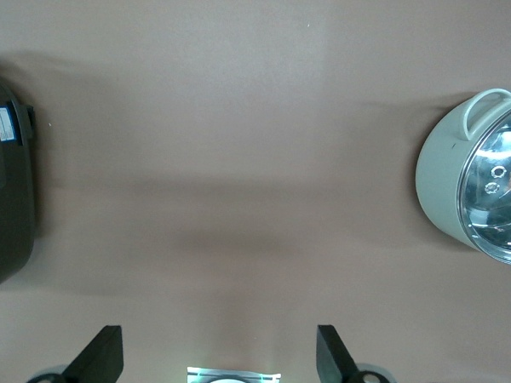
<question>Calculate the end-effector-frame translation, excluding approach, that aligns the gripper with the lid at pixel (485, 183).
[1] right by 33.6 cm; down by 7.1 cm
[2] left by 33.6 cm; up by 7.1 cm
[3] right by 33.6 cm; up by 7.1 cm
[4] left by 33.6 cm; down by 7.1 cm</question>
<answer>[3] right by 33.6 cm; up by 7.1 cm</answer>
<question>How much distance separates the camera from the lid at pixel (485, 183)?
[1] 93.9 cm
[2] 43.6 cm
[3] 202.1 cm</question>
<answer>[2] 43.6 cm</answer>
